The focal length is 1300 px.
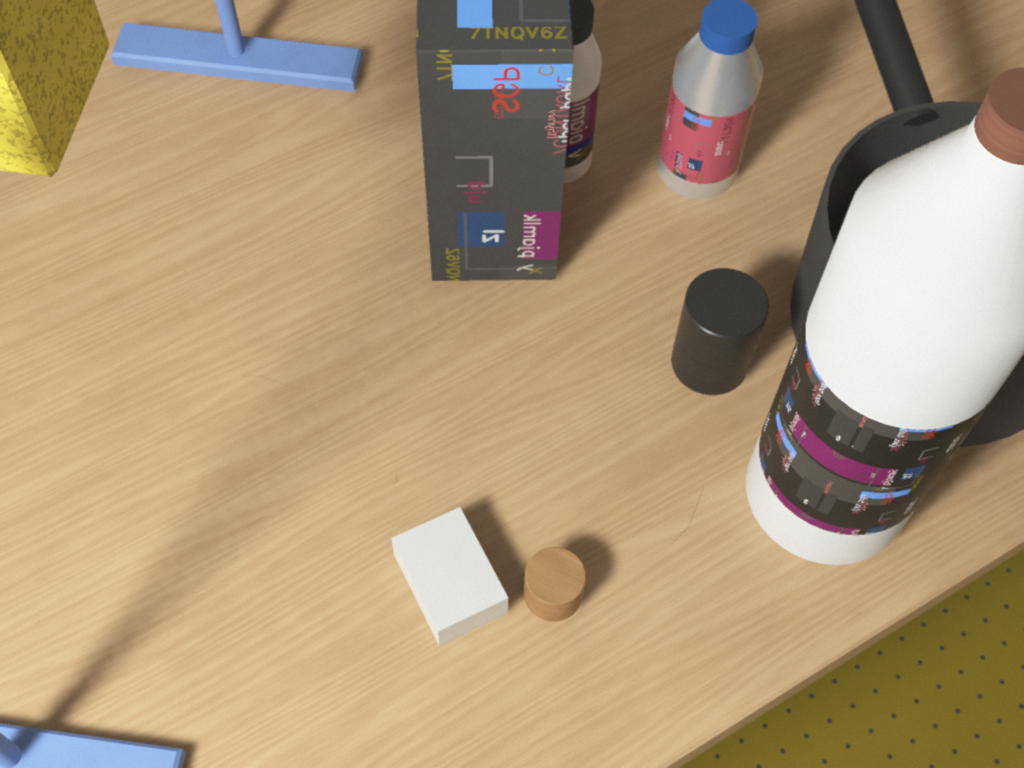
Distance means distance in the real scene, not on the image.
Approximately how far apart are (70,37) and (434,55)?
17.2 cm

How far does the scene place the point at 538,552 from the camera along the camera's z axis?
660mm

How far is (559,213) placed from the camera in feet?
2.351

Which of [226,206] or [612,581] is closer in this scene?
[612,581]

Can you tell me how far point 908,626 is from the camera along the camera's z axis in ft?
4.853

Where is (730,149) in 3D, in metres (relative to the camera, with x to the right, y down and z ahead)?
(0.129, -0.139, 0.769)

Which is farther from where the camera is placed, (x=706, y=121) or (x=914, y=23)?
(x=914, y=23)

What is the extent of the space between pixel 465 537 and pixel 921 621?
0.971m

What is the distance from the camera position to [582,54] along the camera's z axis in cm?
72.4

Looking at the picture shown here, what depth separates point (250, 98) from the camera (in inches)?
33.08

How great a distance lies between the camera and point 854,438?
1.880ft

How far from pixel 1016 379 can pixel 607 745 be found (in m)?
0.275

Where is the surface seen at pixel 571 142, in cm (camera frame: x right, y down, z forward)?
(3.6, -14.4, 77.6)

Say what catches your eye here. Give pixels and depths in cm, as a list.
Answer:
- cylinder (554, 584): 65.2 cm

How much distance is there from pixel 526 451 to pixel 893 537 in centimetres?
20.0

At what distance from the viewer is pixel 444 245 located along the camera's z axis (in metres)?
0.740

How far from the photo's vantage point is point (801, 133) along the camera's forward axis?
2.731 ft

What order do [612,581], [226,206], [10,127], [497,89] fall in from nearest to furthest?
[10,127], [497,89], [612,581], [226,206]
